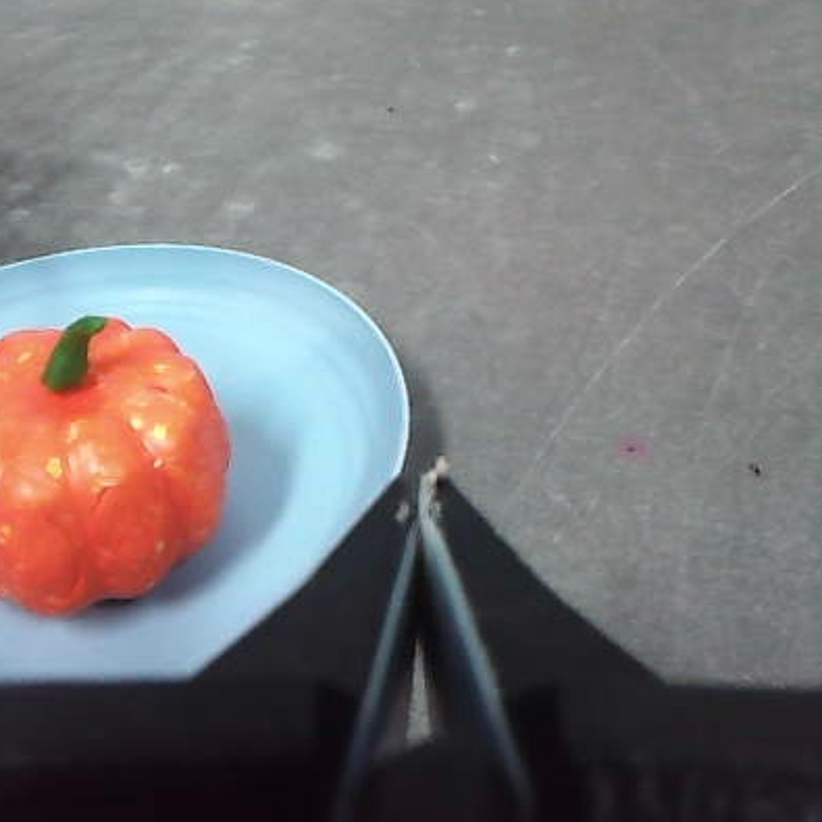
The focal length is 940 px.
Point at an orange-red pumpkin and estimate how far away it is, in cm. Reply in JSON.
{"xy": [69, 469], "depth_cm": 22.3}
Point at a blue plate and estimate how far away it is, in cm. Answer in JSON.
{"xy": [300, 356], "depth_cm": 32.9}
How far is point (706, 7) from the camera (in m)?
0.618
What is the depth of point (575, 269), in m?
0.379
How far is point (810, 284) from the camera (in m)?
0.364
